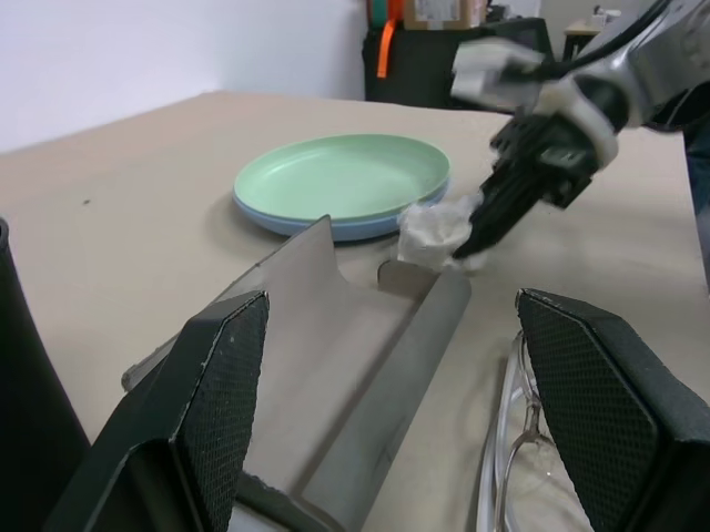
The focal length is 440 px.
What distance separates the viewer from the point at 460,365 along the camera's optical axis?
0.231 metres

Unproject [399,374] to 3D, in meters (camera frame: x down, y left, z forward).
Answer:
(0.049, -0.021, 0.202)

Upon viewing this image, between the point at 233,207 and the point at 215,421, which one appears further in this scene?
the point at 233,207

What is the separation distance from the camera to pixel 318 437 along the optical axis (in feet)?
0.664

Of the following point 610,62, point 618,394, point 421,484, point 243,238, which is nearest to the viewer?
point 618,394

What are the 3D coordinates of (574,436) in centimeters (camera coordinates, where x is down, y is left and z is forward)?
(3.0, -3.9, 7.7)

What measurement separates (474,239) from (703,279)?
159mm

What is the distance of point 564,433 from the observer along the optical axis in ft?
0.268

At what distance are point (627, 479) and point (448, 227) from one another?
0.226m

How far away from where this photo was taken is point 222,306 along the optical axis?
9.2cm

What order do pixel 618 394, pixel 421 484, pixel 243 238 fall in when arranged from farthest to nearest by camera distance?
pixel 243 238, pixel 421 484, pixel 618 394

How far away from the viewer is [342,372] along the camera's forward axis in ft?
0.774

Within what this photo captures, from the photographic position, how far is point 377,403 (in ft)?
0.608

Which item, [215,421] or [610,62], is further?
[610,62]

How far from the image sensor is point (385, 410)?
0.187 meters

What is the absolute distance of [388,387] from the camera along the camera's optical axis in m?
0.193

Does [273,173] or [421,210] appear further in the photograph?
[273,173]

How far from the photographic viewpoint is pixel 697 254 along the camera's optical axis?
0.315 meters

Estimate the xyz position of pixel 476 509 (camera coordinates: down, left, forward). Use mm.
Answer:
(94, -48, 169)

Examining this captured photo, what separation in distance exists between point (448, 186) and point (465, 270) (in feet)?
0.457

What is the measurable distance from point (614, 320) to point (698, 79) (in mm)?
254

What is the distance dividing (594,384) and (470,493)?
0.128 m
